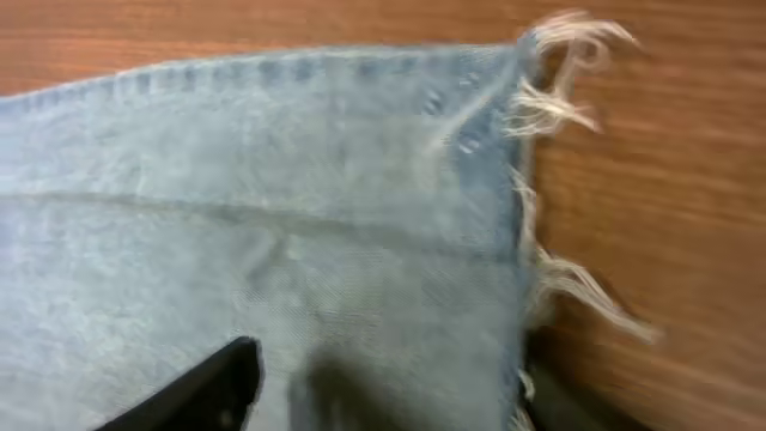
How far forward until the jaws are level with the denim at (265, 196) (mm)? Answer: 59 millimetres.
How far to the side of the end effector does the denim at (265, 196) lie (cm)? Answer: 4.2 centimetres left.
